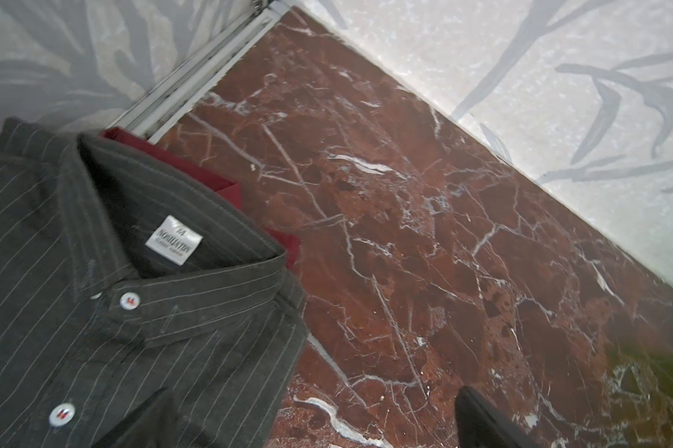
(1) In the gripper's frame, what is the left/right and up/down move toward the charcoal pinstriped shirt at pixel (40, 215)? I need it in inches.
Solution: 7.8 inches left and 0.5 inches up.
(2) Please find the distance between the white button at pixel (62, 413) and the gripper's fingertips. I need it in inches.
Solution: 7.3 inches.
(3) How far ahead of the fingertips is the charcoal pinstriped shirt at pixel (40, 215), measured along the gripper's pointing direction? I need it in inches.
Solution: 5.3 inches.
